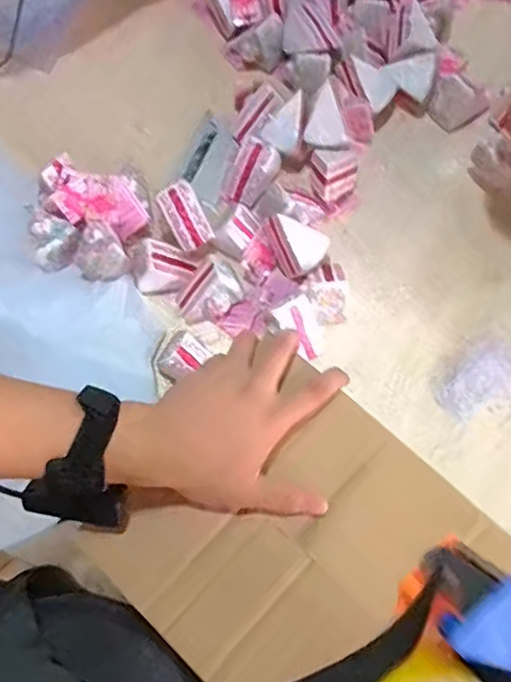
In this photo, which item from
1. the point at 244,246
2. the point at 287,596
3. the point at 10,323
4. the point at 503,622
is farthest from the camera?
the point at 244,246

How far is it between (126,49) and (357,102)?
15.74 inches

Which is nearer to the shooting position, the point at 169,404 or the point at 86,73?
the point at 169,404

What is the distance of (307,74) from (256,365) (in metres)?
0.655

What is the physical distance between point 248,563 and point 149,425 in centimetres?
12.8

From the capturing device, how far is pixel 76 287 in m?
0.854

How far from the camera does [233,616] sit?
0.422 meters

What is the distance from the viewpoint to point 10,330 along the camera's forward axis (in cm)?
74.9

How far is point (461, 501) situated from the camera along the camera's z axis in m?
0.448

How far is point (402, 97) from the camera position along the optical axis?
95.9 centimetres

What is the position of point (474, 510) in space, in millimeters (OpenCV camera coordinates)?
(167, 129, 445)

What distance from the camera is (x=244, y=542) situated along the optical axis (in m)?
0.439

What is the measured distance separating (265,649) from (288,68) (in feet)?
2.805

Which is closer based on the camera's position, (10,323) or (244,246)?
(10,323)

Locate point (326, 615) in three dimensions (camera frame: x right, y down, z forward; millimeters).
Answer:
(52, 198, 417)

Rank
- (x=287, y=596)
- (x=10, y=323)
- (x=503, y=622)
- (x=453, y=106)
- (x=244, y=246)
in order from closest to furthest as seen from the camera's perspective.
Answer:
1. (x=503, y=622)
2. (x=287, y=596)
3. (x=10, y=323)
4. (x=244, y=246)
5. (x=453, y=106)

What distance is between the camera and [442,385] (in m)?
0.817

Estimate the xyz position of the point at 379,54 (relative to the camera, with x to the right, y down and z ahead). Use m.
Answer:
(0.191, -0.438, 0.959)

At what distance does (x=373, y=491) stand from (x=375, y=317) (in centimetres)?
43.2

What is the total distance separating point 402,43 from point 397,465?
2.488 ft

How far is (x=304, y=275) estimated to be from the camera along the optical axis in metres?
0.847

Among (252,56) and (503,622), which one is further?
(252,56)

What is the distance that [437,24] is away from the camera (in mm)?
992
